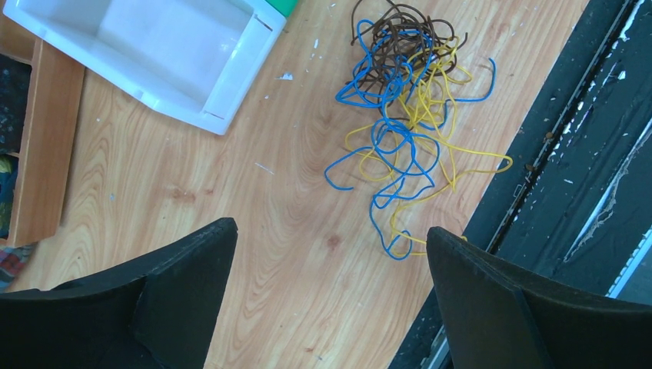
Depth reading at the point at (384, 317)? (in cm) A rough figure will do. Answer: 36
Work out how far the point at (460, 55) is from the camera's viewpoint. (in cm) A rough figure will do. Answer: 31
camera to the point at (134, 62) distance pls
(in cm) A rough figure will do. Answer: 33
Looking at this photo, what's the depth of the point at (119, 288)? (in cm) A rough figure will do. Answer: 7
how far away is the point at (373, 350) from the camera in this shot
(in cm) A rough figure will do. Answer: 37
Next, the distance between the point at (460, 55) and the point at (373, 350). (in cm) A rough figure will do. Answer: 32
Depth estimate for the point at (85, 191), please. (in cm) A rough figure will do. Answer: 36
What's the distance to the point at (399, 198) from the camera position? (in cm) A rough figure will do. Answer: 33
